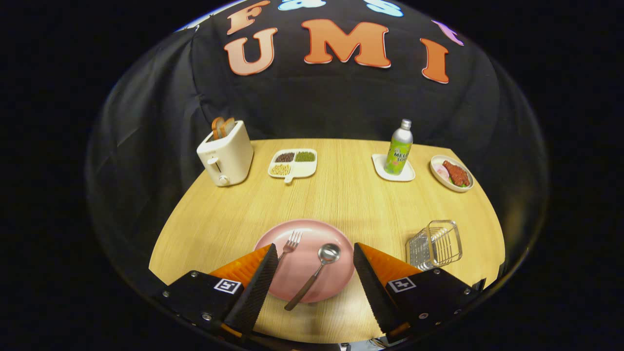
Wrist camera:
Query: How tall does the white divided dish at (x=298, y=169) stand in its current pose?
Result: 1.8cm
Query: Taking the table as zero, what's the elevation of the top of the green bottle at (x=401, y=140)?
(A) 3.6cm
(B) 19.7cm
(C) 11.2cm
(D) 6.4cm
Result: B
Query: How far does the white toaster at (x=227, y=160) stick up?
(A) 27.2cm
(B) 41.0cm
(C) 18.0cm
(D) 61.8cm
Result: C
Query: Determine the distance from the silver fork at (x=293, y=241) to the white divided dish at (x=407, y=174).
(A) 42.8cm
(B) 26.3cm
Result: A
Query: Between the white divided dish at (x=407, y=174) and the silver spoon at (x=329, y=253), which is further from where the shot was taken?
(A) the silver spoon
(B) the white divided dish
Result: B
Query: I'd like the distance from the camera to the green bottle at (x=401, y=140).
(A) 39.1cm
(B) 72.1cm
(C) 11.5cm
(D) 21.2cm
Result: A
